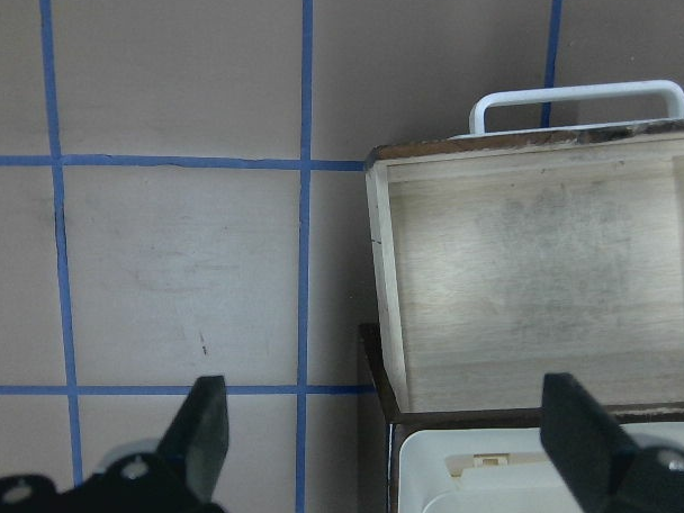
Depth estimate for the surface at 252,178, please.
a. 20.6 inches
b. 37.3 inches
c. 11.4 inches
a
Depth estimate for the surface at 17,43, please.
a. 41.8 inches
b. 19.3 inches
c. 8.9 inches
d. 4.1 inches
b
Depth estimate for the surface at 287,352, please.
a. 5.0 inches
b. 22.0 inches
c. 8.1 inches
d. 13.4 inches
b
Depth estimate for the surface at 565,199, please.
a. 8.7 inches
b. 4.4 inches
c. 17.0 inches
c
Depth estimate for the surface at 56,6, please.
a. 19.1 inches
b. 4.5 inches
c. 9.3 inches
a
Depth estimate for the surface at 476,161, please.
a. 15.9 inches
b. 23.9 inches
a
